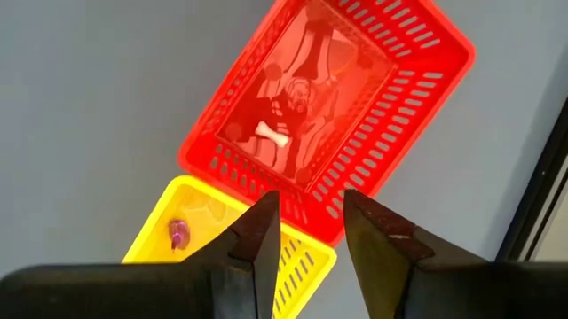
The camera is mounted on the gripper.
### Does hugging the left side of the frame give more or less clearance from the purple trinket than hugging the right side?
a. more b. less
b. less

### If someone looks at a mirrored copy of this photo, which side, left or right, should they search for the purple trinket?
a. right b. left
a. right

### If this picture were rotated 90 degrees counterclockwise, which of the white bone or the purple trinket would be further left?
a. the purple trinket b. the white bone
b. the white bone

